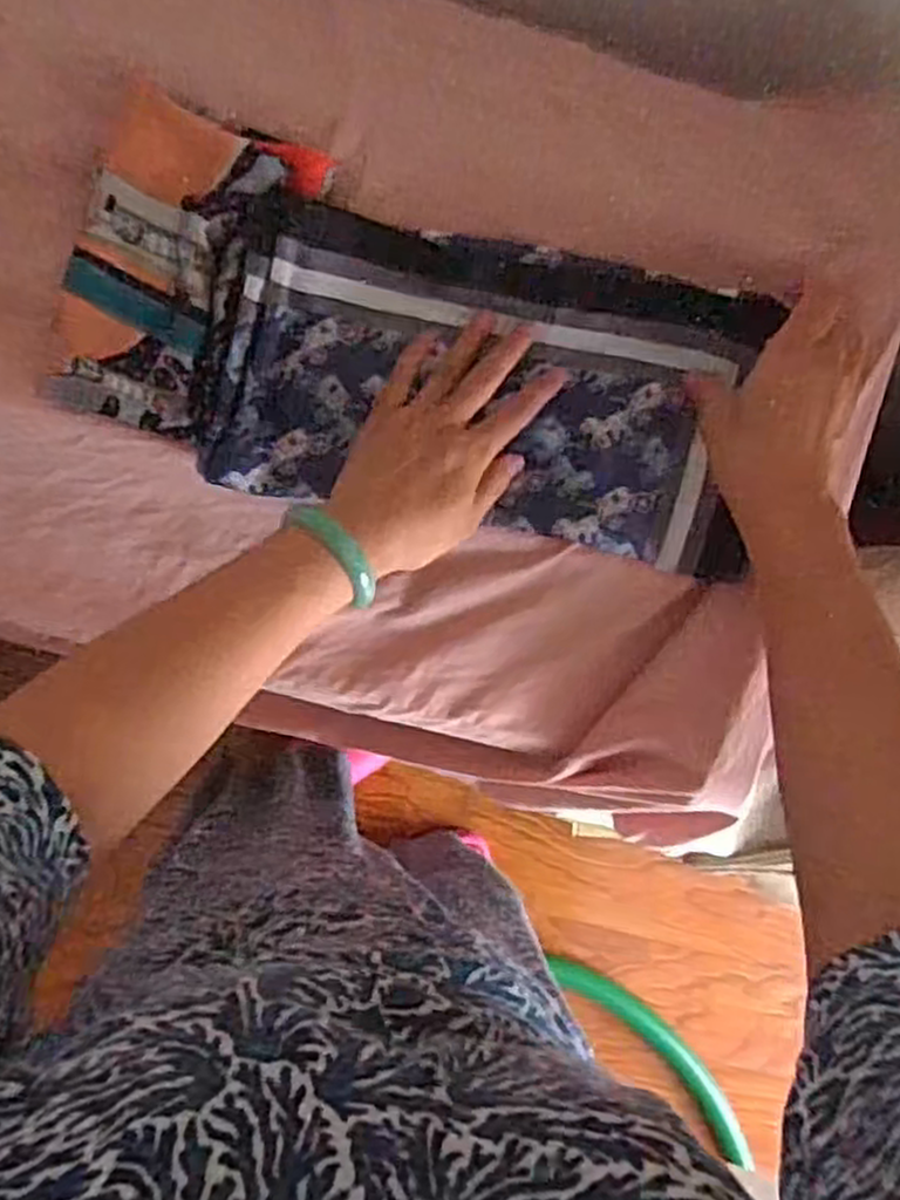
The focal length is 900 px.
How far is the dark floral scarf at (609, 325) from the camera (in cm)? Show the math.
Edges: (209, 226), (775, 329)
True size: about 34.9 cm
Size in the image = sqrt((775 - 209)^2 + (329 - 226)^2) = 575 px
Distance from the camera = focal length * true size / size in the image = 900 * 34.9 / 575 = 54.6 cm
